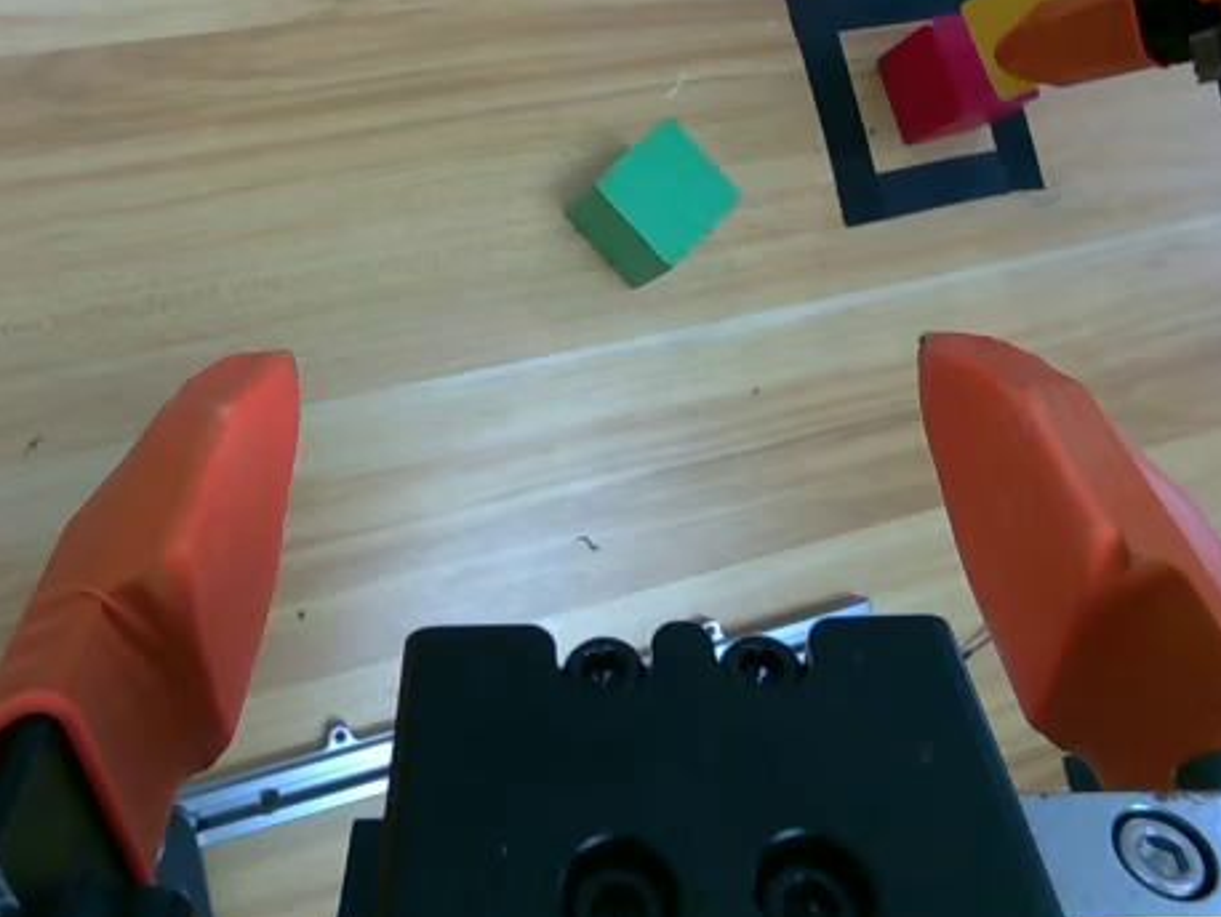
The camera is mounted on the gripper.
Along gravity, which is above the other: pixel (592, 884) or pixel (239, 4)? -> Pixel (592, 884)
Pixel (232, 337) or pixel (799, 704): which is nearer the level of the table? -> Pixel (232, 337)
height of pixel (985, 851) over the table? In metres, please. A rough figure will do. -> Roughly 0.32 metres
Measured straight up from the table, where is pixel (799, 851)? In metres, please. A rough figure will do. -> Roughly 0.31 metres
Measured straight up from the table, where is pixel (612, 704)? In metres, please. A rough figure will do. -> Roughly 0.30 metres
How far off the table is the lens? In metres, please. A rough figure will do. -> Roughly 0.38 metres
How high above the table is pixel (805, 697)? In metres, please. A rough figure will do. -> Roughly 0.31 metres
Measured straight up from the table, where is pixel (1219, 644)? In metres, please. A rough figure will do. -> Roughly 0.30 metres
